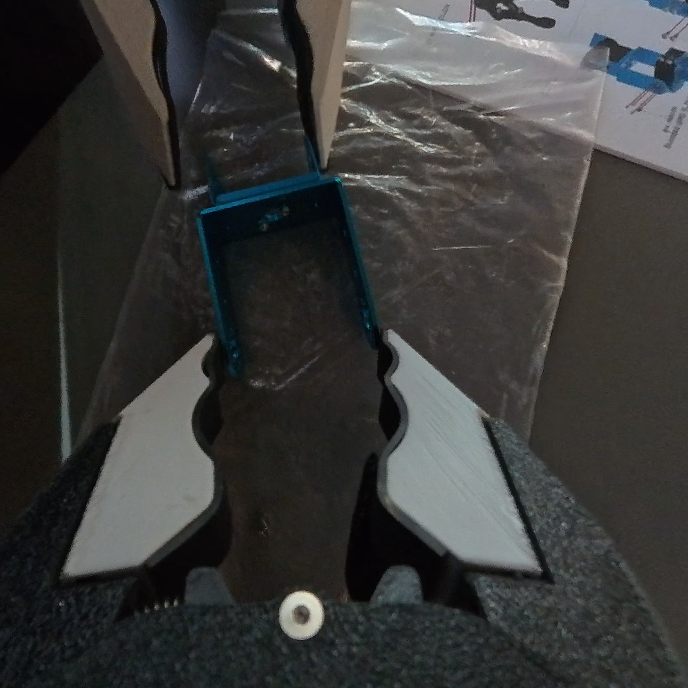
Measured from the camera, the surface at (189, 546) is 62mm away.
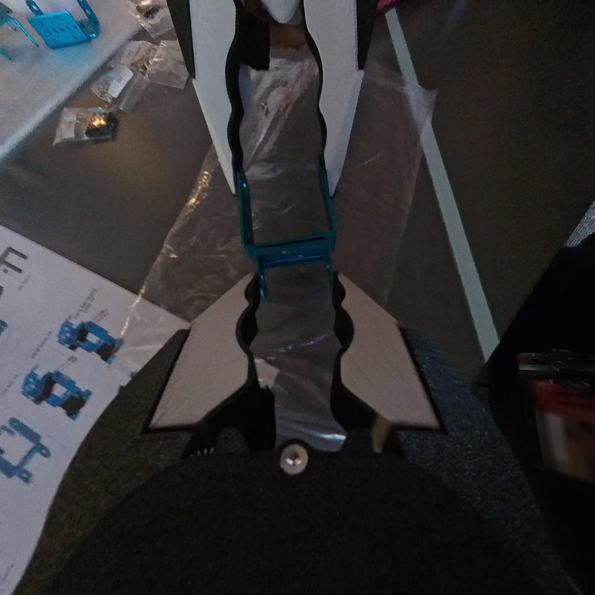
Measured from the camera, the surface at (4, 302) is 197mm away.
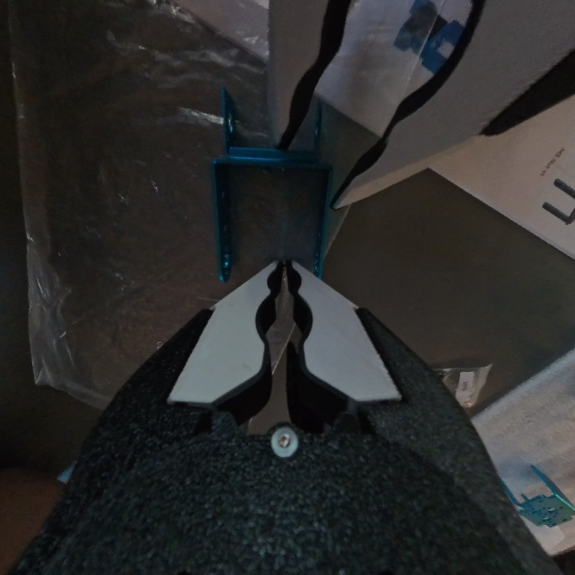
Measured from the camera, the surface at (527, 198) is 138mm away.
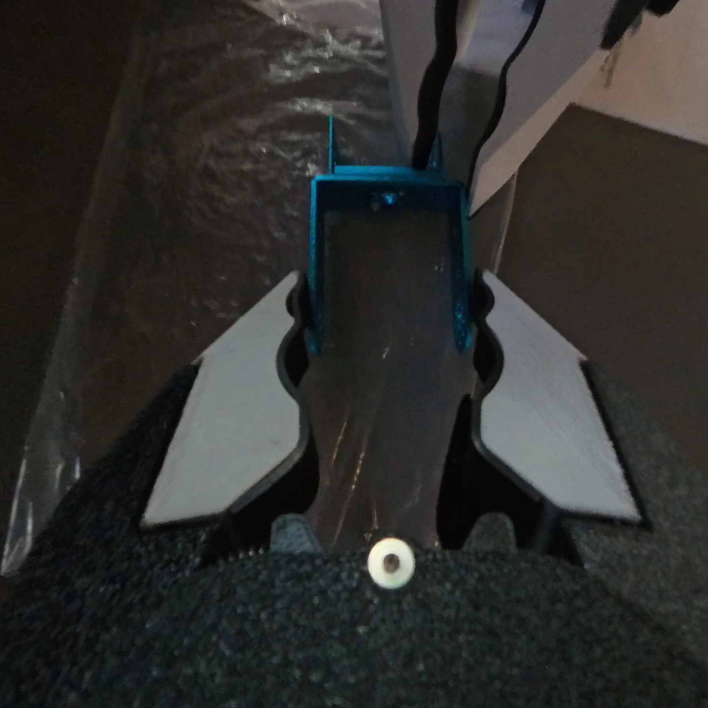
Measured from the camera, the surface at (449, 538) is 170mm away.
